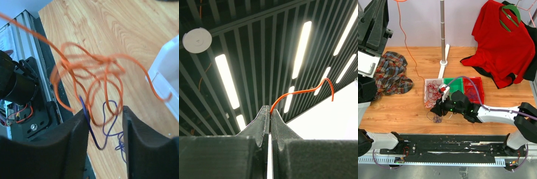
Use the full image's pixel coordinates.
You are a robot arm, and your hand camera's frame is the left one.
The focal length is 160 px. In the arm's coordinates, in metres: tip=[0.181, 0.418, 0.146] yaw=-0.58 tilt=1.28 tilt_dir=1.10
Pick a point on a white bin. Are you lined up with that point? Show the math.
White bin: at (176, 56)
Spot straight below the gripper: (137, 129)
Gap right in the picture ≈ 0.075 m
Gap up in the picture ≈ 0.093 m
Picture right, in the arm's axes = (cos(yaw), sin(yaw)) = (cos(-0.58), sin(-0.58)) = (0.836, -0.548)
Picture up, in the arm's axes = (-sin(yaw), cos(yaw)) = (0.548, 0.836)
Move = gap right × picture right + gap up × picture up = 0.075 × (0.836, -0.548) + 0.093 × (0.548, 0.836) = (0.114, 0.037) m
Target = tip + move = (0.181, 0.418) + (0.114, 0.037) = (0.295, 0.455) m
Distance to move = √(0.114² + 0.037²) = 0.120 m
Lined up (within 0.02 m)? 0.120 ≥ 0.02, so no
